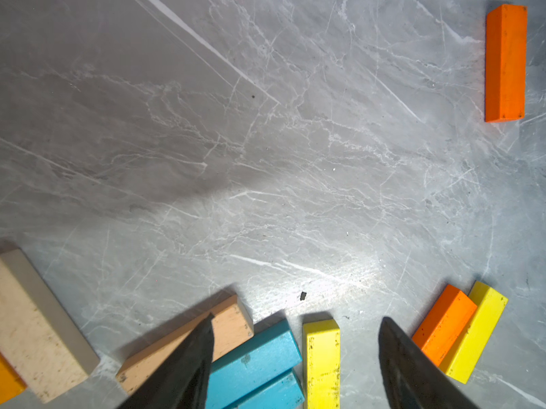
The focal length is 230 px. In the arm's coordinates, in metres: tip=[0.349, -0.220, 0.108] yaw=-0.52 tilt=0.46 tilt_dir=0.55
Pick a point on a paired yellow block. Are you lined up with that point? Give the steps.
Paired yellow block: at (322, 331)
Spot straight below the gripper: (272, 260)
Error right in the picture ≈ 0.038 m
Error up in the picture ≈ -0.054 m
Picture right, in the arm's axes = (cos(yaw), sin(yaw)) = (cos(-0.52), sin(-0.52)) = (0.868, -0.497)
Picture up, in the arm's axes = (-sin(yaw), cos(yaw)) = (0.497, 0.868)
Move = error right · picture right + error up · picture up = 0.038 · (0.868, -0.497) + (-0.054) · (0.497, 0.868) = (0.006, -0.066) m
New position = tip + move = (0.349, -0.220) + (0.006, -0.066) = (0.355, -0.286) m
Distance to move = √(0.006² + (-0.066)²) = 0.066 m
Lined up (within 0.02 m)? 0.066 ≥ 0.02, so no
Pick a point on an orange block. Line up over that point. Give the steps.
Orange block: at (447, 318)
Spot straight below the gripper: (272, 260)
Error right in the picture ≈ 0.162 m
Error up in the picture ≈ -0.061 m
Picture right, in the arm's axes = (cos(yaw), sin(yaw)) = (cos(-0.52), sin(-0.52)) = (0.868, -0.497)
Picture up, in the arm's axes = (-sin(yaw), cos(yaw)) = (0.497, 0.868)
Move = error right · picture right + error up · picture up = 0.162 · (0.868, -0.497) + (-0.061) · (0.497, 0.868) = (0.110, -0.133) m
New position = tip + move = (0.349, -0.220) + (0.110, -0.133) = (0.459, -0.353) m
Distance to move = √(0.110² + (-0.133)²) = 0.173 m
Lined up already (within 0.02 m)? 0.173 ≥ 0.02, so no
